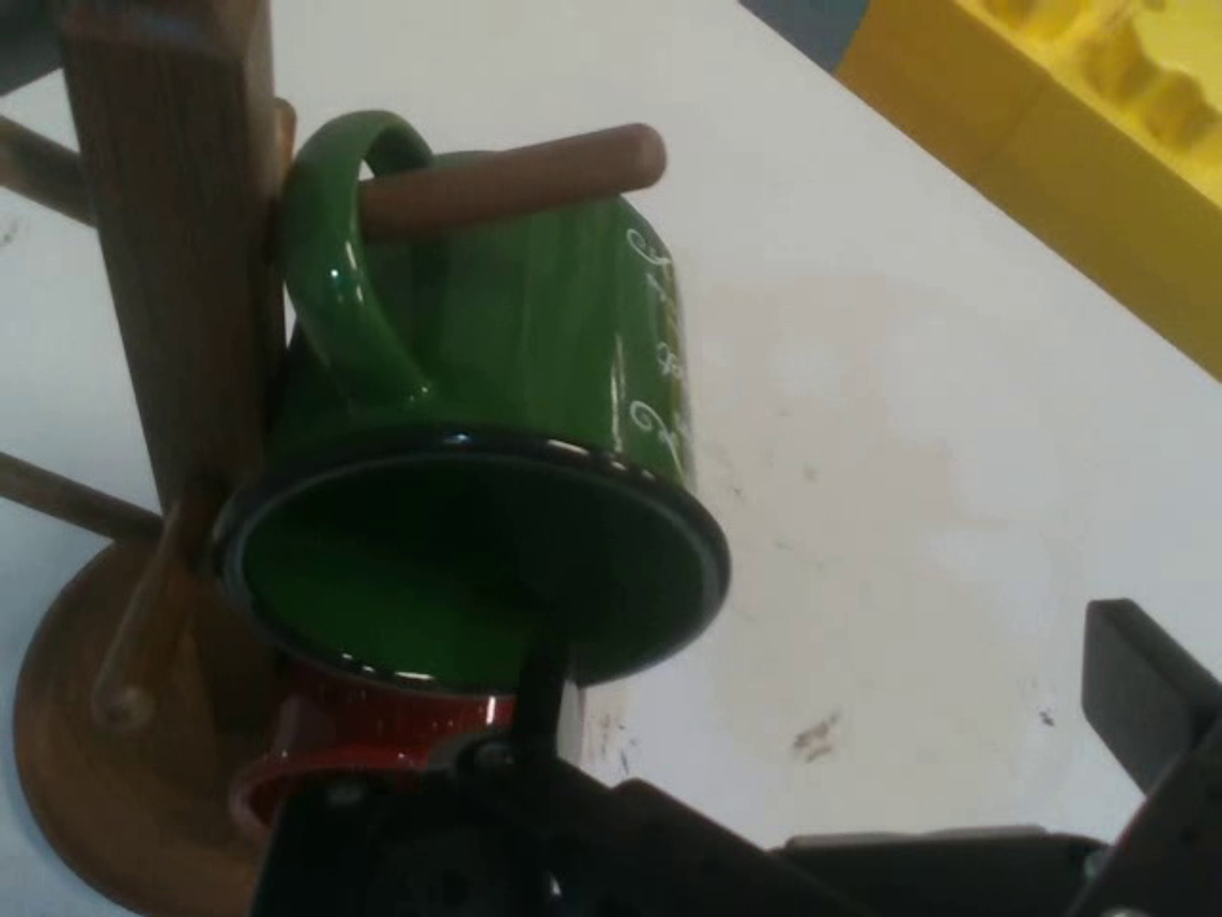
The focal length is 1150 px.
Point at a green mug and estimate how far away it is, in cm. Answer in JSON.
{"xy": [472, 486], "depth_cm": 23.7}
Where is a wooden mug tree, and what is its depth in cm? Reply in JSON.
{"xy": [146, 688], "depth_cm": 17.9}
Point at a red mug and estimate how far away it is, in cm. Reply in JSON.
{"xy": [340, 725], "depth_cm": 28.3}
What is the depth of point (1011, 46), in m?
0.850
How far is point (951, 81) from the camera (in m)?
0.894
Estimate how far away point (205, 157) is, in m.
0.154
